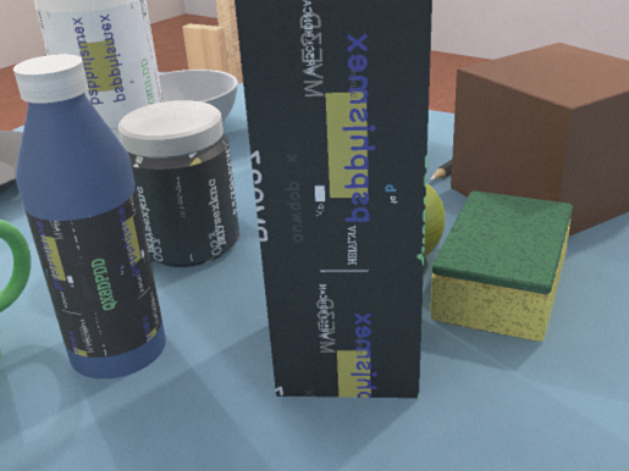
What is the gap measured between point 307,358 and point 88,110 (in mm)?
156

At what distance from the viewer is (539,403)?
0.35m

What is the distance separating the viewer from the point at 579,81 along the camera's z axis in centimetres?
47.3

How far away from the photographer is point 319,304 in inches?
13.08

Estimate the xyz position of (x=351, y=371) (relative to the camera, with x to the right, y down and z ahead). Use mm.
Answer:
(18, 67, 351)

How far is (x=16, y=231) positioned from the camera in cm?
40.7

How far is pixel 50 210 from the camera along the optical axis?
0.33 m

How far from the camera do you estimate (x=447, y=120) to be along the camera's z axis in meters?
0.68

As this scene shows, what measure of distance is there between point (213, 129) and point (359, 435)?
0.687ft

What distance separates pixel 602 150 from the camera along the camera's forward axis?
1.523 ft

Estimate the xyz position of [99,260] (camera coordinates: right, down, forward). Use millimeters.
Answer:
(-105, 12, 347)

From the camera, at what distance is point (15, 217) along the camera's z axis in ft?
1.81

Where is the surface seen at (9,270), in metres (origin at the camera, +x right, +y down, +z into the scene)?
(-0.208, 0.024, 0.485)

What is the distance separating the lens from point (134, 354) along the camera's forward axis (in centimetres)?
38.1
